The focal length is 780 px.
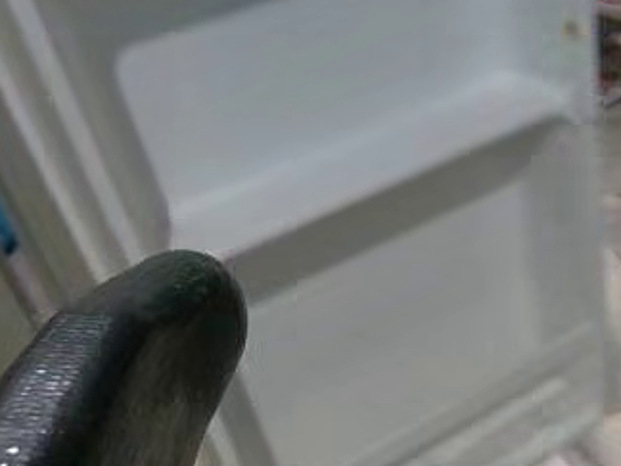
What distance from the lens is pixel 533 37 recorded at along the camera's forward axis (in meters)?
0.550

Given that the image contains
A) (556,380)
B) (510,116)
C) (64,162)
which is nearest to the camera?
(64,162)

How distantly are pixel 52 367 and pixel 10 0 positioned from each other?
378 millimetres

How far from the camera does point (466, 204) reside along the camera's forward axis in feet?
1.985

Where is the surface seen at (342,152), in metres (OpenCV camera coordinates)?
(0.022, -0.055, 0.532)

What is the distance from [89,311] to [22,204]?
0.422 meters

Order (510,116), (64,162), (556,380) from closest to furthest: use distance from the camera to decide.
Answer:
(64,162) → (510,116) → (556,380)

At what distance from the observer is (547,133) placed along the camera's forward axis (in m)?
0.587

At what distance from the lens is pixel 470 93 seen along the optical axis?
56.3 cm

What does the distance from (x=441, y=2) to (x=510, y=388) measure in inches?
13.24

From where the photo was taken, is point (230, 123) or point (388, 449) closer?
point (230, 123)

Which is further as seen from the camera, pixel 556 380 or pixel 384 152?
pixel 556 380

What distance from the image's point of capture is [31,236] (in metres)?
0.491

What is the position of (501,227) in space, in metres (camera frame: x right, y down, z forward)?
(0.156, -0.005, 0.626)

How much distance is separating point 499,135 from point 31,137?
0.302 metres

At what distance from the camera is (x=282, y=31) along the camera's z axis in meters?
0.493

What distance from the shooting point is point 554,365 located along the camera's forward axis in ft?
2.231

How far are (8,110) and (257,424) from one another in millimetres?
277

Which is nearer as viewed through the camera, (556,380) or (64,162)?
(64,162)

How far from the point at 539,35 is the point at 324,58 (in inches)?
6.33

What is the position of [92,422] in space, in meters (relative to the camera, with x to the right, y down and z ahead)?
(-0.017, 0.015, 0.066)

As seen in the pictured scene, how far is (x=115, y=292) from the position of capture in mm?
92

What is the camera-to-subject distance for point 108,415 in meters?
0.068
